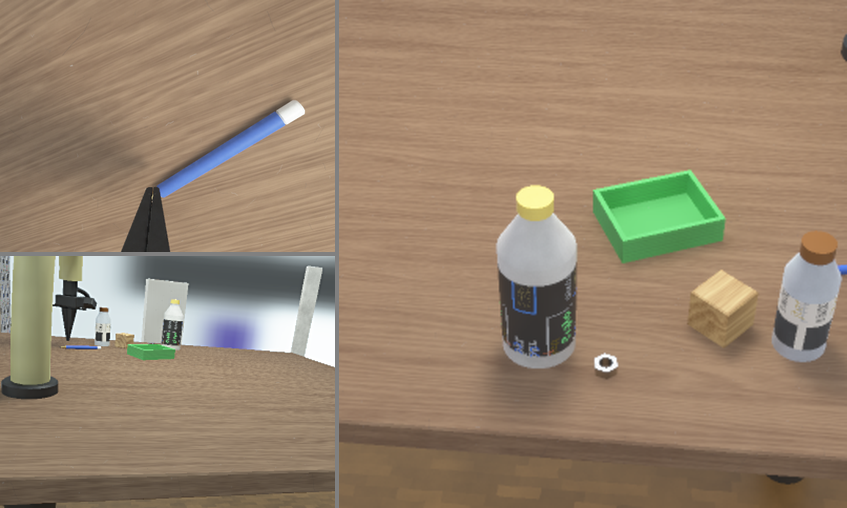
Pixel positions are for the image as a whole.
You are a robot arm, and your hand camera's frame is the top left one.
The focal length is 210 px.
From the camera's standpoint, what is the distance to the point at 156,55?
114 mm

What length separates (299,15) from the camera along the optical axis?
10.3cm

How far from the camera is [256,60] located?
11.4 cm

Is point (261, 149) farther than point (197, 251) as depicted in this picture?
No

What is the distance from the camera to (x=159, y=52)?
0.372ft

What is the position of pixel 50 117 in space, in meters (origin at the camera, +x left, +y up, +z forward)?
(0.073, 0.005, 0.133)

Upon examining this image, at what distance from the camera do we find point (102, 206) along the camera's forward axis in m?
0.17

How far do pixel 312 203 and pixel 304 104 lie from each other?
3.36 inches

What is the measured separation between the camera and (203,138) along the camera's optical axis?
0.14 metres

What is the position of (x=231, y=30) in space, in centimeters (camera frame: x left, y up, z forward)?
(-3.2, 4.8, 10.7)

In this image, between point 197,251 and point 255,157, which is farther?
point 197,251

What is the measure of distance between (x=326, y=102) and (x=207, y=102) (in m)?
0.07

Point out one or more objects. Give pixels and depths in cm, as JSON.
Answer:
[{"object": "pen", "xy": [233, 147], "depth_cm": 12.9}]

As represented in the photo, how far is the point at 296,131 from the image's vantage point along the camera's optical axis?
0.438 feet

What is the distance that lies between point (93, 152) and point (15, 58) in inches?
2.76

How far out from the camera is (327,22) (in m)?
0.10

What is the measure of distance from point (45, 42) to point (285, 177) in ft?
0.56

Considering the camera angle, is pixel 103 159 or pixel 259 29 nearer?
pixel 259 29
